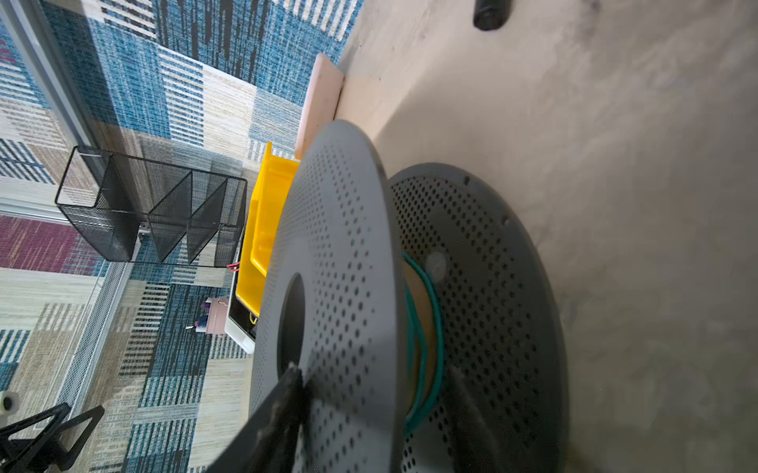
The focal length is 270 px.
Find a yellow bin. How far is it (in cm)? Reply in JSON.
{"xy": [277, 168], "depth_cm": 31.3}
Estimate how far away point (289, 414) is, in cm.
8.0
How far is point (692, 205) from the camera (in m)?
0.07
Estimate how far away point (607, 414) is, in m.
0.07
